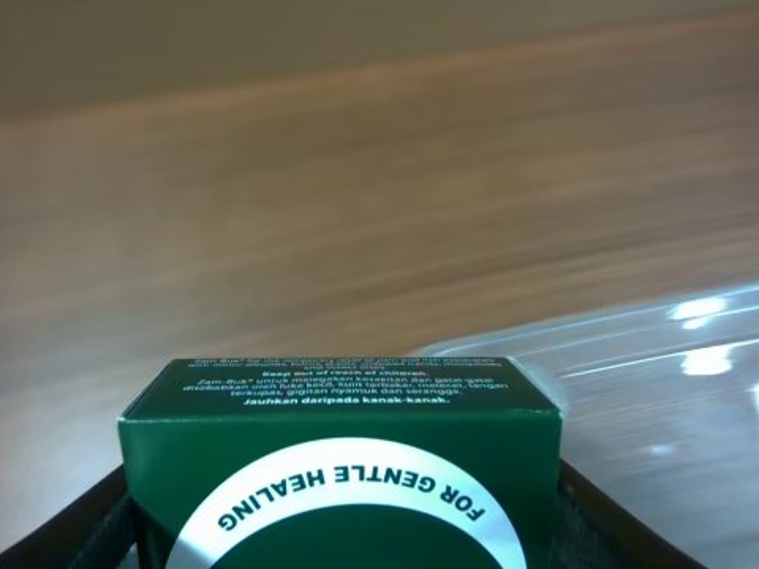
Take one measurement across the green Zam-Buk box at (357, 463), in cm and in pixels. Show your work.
Real size ≈ 6.0 cm
Endpoints: (125, 463), (557, 463)
Size in pixels = 557 - 125 = 432 px
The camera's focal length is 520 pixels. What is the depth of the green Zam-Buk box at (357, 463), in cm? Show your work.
Distance from the camera = focal length * real size / size in pixels = 520 * 6.0 / 432 = 7.2 cm
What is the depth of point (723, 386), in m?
0.334
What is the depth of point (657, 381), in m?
0.337
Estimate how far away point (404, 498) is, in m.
0.070
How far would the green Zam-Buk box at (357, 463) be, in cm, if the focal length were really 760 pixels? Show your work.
Distance from the camera = focal length * real size / size in pixels = 760 * 6.0 / 432 = 10.6 cm
